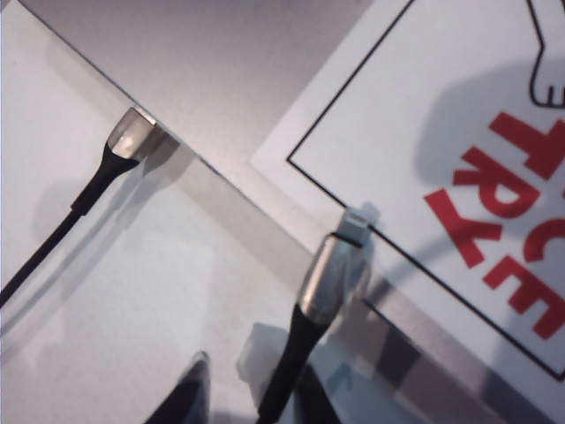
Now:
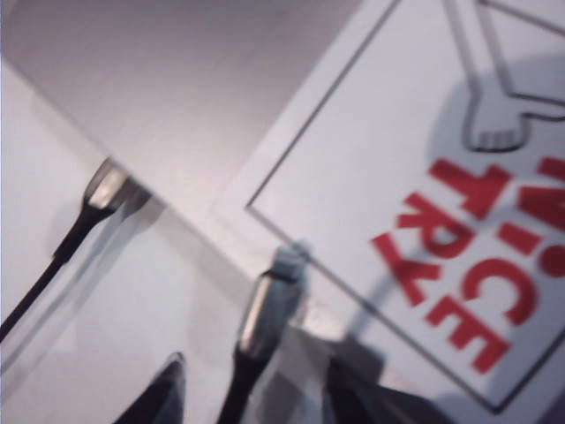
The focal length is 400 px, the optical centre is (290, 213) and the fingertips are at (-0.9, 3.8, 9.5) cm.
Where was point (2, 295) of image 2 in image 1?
[2, 252]
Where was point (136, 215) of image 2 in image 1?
[158, 170]
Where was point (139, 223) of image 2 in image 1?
[161, 179]
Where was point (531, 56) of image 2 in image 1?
out of view
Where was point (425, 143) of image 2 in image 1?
[486, 97]
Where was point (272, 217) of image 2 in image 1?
[314, 172]
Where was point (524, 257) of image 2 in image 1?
out of view
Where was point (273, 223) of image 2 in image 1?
[316, 178]
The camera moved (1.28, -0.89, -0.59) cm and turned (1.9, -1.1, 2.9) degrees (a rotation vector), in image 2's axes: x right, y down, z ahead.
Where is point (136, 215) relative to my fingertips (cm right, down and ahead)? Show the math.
Match in image 1: (158, 170)
Lens distortion: small
With the camera's turn undone = (158, 170) rotated by (-1.9, 1.1, -2.9) degrees = (165, 190)
Shift in x = 165 - 136 = 29 px
Pixels from centre = 165 - 290 = -125 px
Depth = (focal length · move right - pixels from centre · move ahead) / shift = (400 · 1.28 - (-125) · (-0.59)) / 29 = (512 - 73.75) / 29 = 438.25 / 29 = 15.1 cm
Right of the camera = (x - centre x) · depth / focal length = (136 - 290) · 15.1 / 400 = -5.8 cm
Down from the camera = (y - centre y) · depth / focal length = (215 - 213) · 15.1 / 400 = 0.1 cm
Offset = (right, down, depth) - fingertips = (-5.8, 0.1, 15.1) - (-0.9, 3.8, 9.5) = (-4.9, -3.7, 5.6) cm
Between the fingers? no
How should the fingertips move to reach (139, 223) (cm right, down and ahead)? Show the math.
Match in image 1: (161, 179)
Lens distortion: small
With the camera's turn undone = (161, 179) rotated by (-1.9, 1.1, -2.9) degrees = (168, 199)
Shift in x = 168 - 139 = 29 px
Pixels from centre = 168 - 290 = -122 px
Depth = (focal length · move right - pixels from centre · move ahead) / shift = (400 · 1.28 - (-122) · (-0.59)) / 29 = (512 - 71.98) / 29 = 440.02 / 29 = 15.2 cm
Right of the camera = (x - centre x) · depth / focal length = (139 - 290) · 15.2 / 400 = -5.7 cm
Down from the camera = (y - centre y) · depth / focal length = (223 - 213) · 15.2 / 400 = 0.4 cm
Offset = (right, down, depth) - fingertips = (-5.7, 0.4, 15.2) - (-0.9, 3.8, 9.5) = (-4.8, -3.4, 5.7) cm
Between the fingers? no
